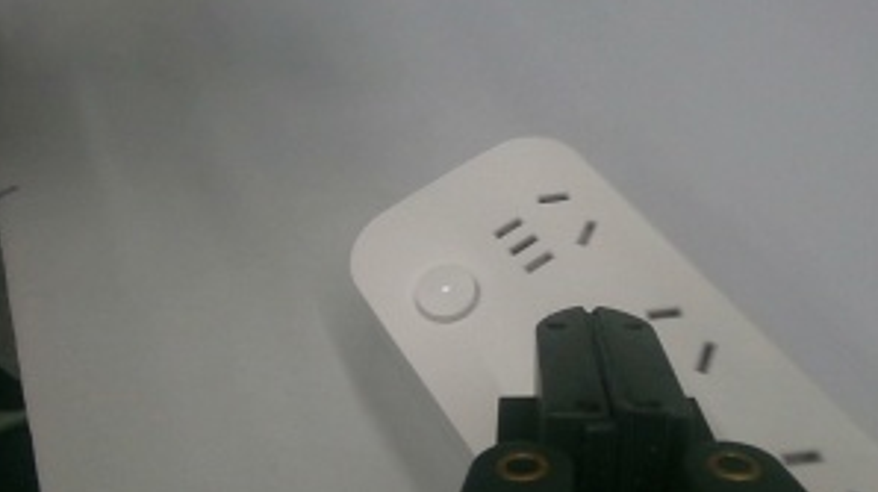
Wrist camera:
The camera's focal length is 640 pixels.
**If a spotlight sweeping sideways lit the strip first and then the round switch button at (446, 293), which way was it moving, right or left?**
left

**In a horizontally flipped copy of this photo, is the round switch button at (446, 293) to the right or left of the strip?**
right

